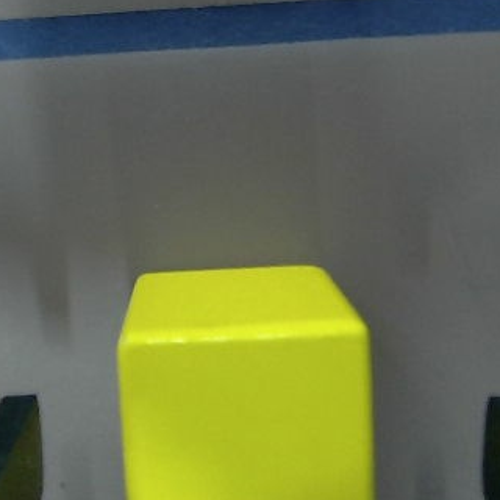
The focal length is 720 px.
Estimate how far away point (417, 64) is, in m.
0.182
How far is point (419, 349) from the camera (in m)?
0.190
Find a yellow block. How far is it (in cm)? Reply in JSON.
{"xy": [247, 360], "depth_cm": 14.0}
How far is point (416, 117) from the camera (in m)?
0.184
